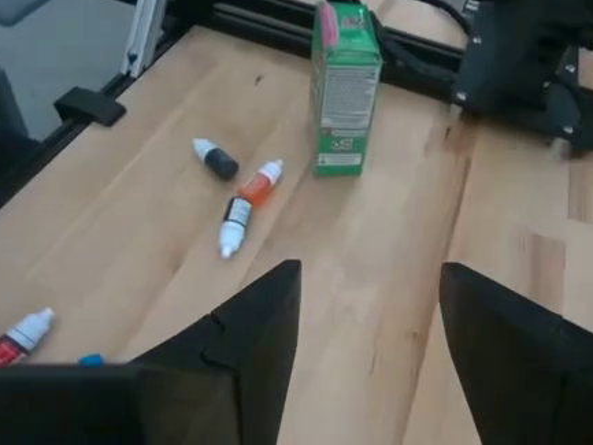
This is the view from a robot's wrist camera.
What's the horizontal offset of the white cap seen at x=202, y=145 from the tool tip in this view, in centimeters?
Left by 12.7 centimeters.
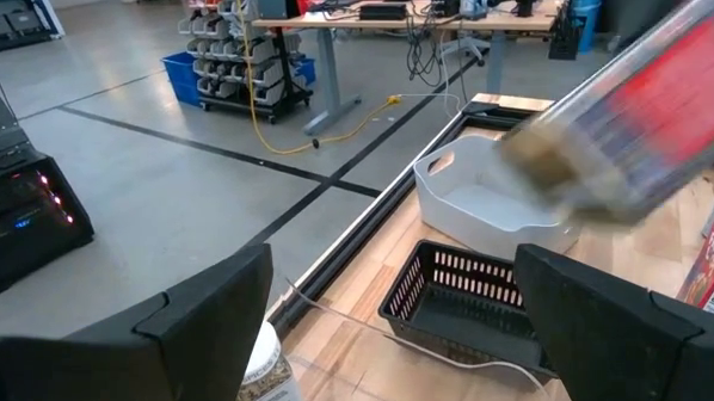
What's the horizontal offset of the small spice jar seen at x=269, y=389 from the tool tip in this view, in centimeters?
Left by 7.5 centimeters.
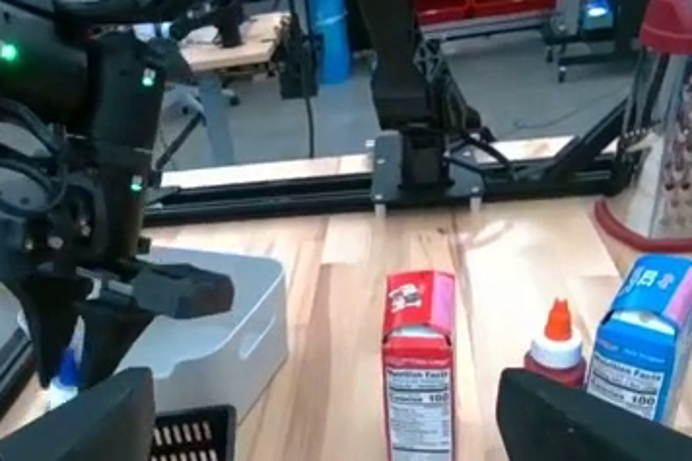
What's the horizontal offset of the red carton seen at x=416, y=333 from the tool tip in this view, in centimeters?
Right by 6.6 centimeters.
